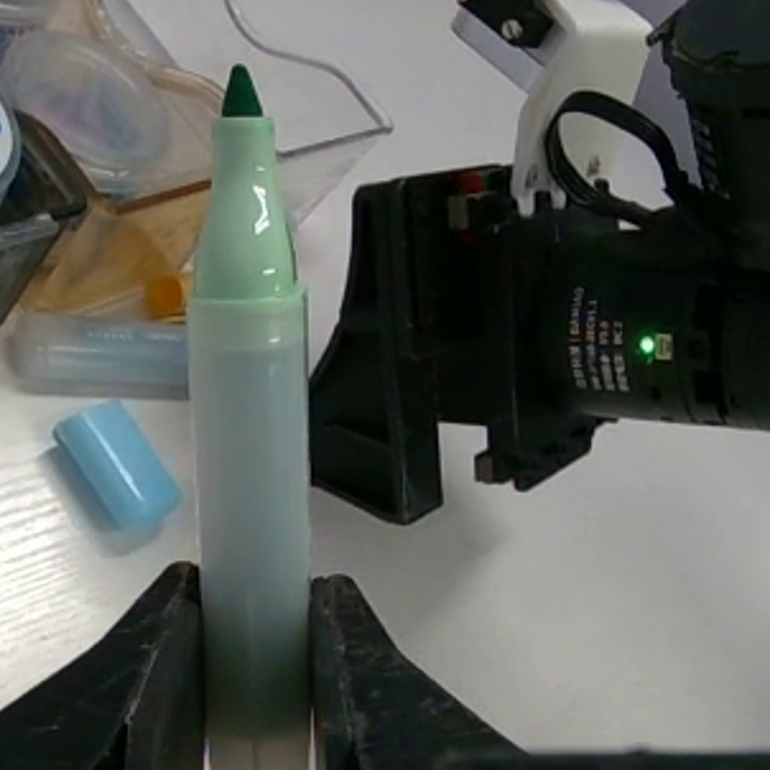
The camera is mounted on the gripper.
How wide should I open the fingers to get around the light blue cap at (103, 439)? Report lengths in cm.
2 cm.

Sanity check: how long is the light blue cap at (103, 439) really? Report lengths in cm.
4 cm.

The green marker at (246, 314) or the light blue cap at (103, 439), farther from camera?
The light blue cap.

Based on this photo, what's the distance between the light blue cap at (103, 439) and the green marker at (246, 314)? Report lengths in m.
0.20 m.

